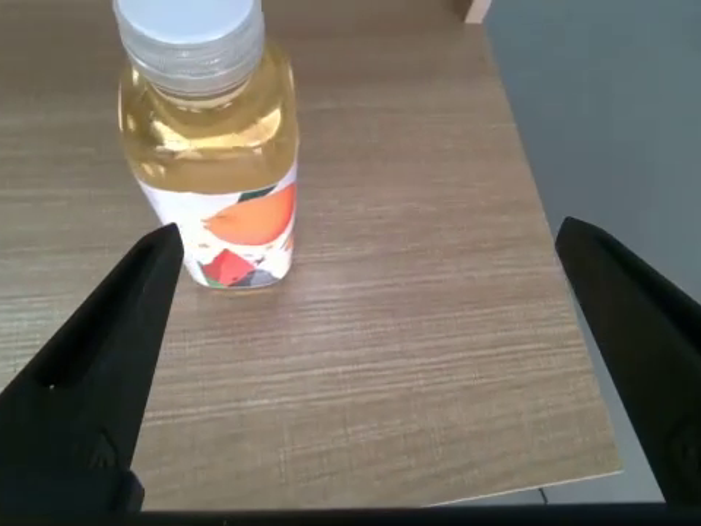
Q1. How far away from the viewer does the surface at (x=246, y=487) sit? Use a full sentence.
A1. Relative to the camera, the surface at (x=246, y=487) sits at a depth of 24.1cm.

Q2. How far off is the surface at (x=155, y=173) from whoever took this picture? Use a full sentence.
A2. From where the picture was taken, the surface at (x=155, y=173) is about 15.1cm away.

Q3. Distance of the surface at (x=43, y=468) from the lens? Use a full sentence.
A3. The distance from the camera to the surface at (x=43, y=468) is 6.1cm.

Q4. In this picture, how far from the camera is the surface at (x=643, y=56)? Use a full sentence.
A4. In this image, the depth of the surface at (x=643, y=56) is roughly 141.7cm.

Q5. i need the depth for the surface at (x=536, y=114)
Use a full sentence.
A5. The surface at (x=536, y=114) lies at roughly 127.9cm from the camera.

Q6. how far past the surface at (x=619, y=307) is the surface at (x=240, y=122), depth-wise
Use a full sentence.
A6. Depth-wise, the surface at (x=240, y=122) exceeds the surface at (x=619, y=307) by 4.7cm.

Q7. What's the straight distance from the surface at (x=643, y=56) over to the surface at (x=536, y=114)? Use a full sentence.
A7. A string stretched from the surface at (x=643, y=56) to the surface at (x=536, y=114) would measure 44.0cm.

